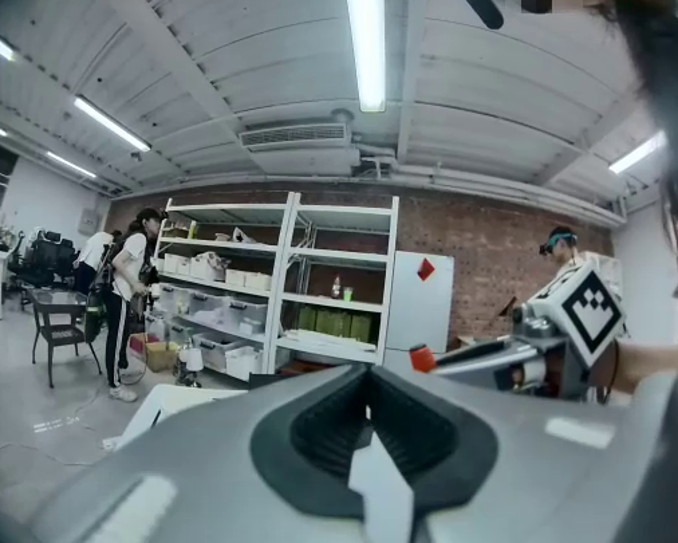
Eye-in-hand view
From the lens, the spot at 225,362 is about 1.76 m away.
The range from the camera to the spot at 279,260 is 1.85 m.
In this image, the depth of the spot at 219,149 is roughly 2.62 m.
